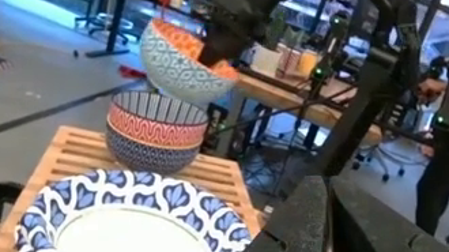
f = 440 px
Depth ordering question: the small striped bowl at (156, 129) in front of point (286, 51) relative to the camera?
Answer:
Yep
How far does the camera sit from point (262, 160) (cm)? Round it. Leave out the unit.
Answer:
333
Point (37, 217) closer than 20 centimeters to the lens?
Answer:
Nope
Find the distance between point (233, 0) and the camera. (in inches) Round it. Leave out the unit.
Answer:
22
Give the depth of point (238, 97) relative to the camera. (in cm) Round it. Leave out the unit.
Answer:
221
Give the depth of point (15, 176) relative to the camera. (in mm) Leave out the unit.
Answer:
2585
